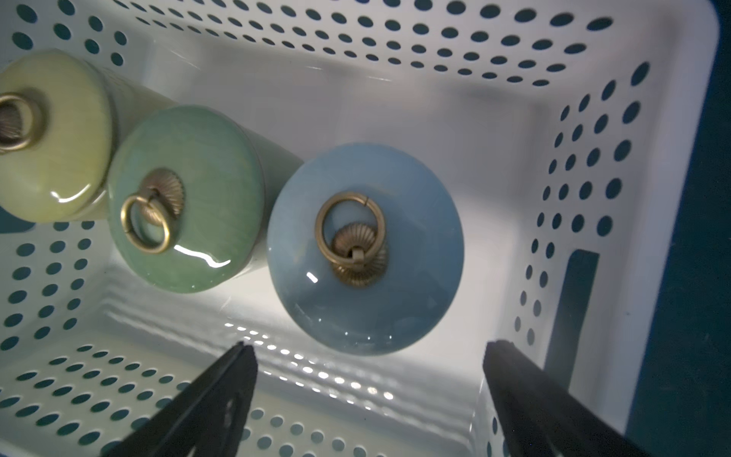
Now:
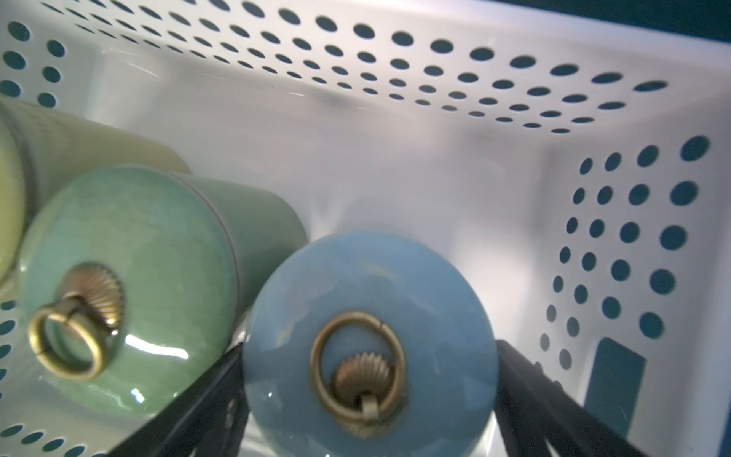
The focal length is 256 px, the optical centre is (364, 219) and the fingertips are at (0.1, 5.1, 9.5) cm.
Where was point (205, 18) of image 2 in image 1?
[237, 0]
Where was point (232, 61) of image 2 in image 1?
[258, 39]
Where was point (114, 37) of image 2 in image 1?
[164, 26]
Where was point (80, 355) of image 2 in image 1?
[152, 237]
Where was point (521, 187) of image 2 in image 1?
[511, 140]
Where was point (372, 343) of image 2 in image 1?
[361, 216]
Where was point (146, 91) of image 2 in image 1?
[188, 74]
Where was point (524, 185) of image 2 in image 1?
[514, 139]
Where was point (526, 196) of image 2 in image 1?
[515, 149]
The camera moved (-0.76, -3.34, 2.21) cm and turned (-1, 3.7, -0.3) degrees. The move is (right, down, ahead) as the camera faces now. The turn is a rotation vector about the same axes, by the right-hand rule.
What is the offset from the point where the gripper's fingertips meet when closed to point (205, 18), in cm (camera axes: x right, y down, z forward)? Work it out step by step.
Same point in image 1: (237, 0)
Lens distortion: small, but non-square pixels can throw off triangulation
Depth by eye ≈ 11.0 cm
Right of the camera ≈ -6.9 cm
Down from the camera ≈ -8.1 cm
Offset = (right, down, depth) − fingertips = (-6.9, -8.1, 11.0) − (0.1, 5.1, 9.5) = (-7.0, -13.2, 1.5) cm
Between the fingers? no
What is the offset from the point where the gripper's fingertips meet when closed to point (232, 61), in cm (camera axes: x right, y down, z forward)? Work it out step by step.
Same point in image 1: (258, 39)
Lens distortion: small, but non-square pixels can throw off triangulation
Depth by eye ≈ 14.3 cm
Right of the camera ≈ -7.4 cm
Down from the camera ≈ -8.2 cm
Offset = (right, down, depth) − fingertips = (-7.4, -8.2, 14.3) − (0.1, 5.1, 9.5) = (-7.5, -13.3, 4.8) cm
Between the fingers? no
